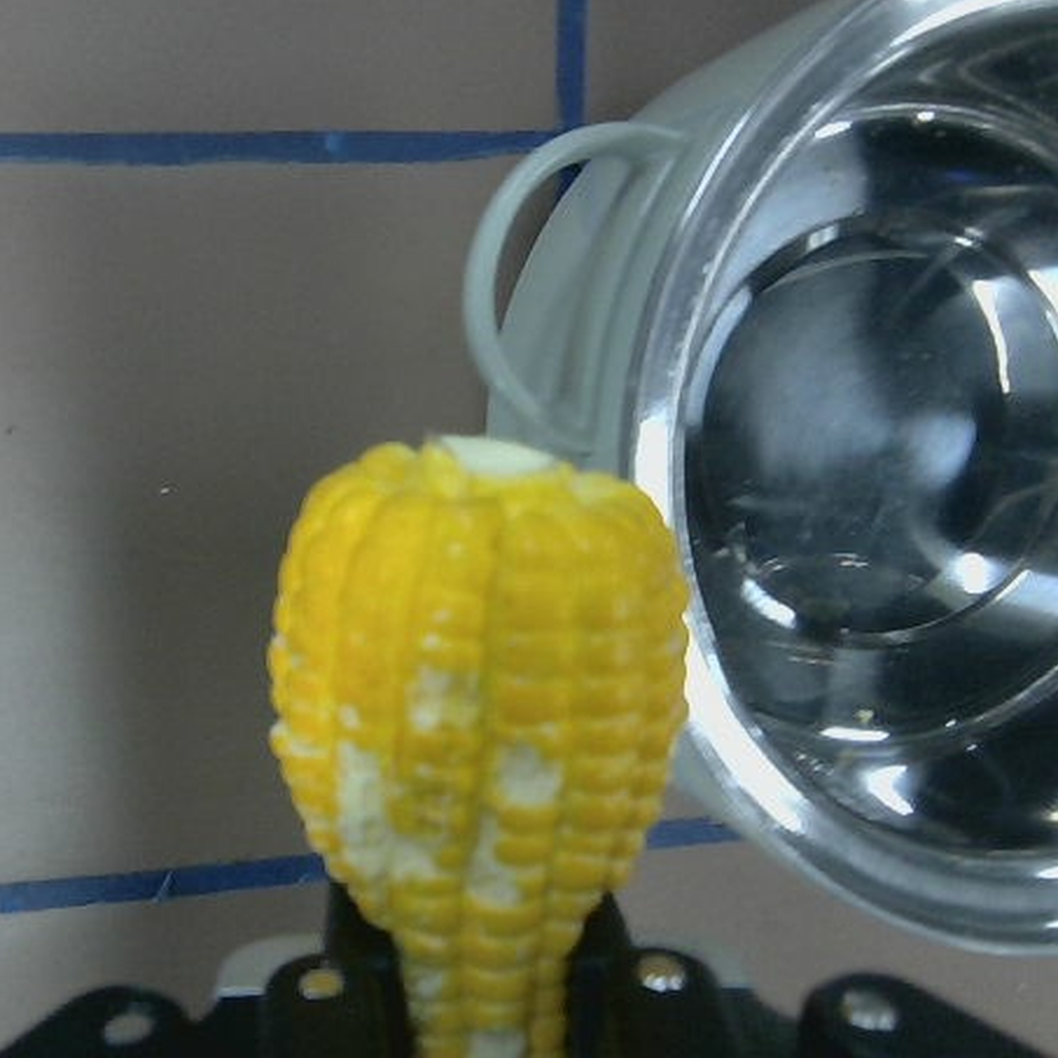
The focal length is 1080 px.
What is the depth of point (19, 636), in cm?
35.3
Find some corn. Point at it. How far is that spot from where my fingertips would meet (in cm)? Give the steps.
Where the fingertips would meet: at (456, 890), depth: about 16.0 cm
Corn: at (477, 648), depth: about 11.9 cm
Ahead = object depth - fingertip depth = 11.9 - 16.0 = -4.1 cm
Right of the fingertips: about -0.1 cm
Down from the fingertips: about -4.1 cm
Distance = sqrt(ahead^2 + right^2 + down^2) = sqrt((-4.1)^2 + (-0.1)^2 + (-4.1)^2) = 5.8 cm
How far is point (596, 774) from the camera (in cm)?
12.4
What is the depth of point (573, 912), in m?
0.126
